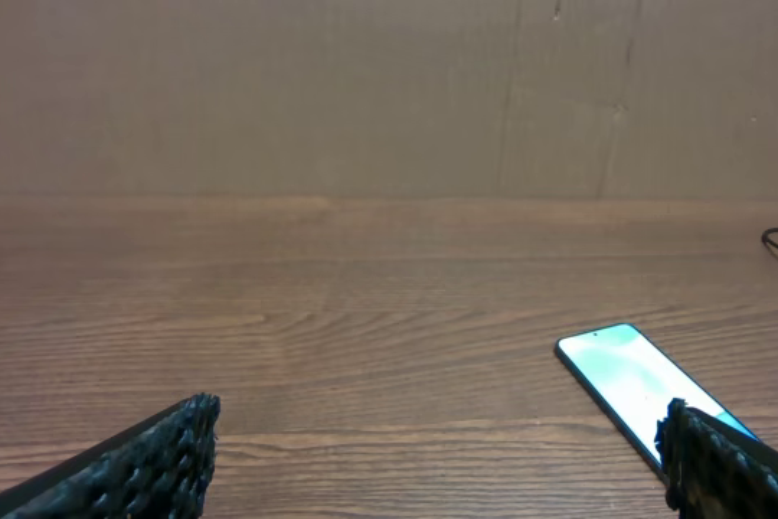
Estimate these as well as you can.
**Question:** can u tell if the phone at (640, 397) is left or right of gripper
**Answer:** Should be right.

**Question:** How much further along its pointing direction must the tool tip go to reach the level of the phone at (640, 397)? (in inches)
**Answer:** 7.0 inches forward.

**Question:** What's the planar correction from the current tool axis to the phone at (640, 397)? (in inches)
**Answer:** Move the gripper 5.3 inches right and 6.0 inches down.

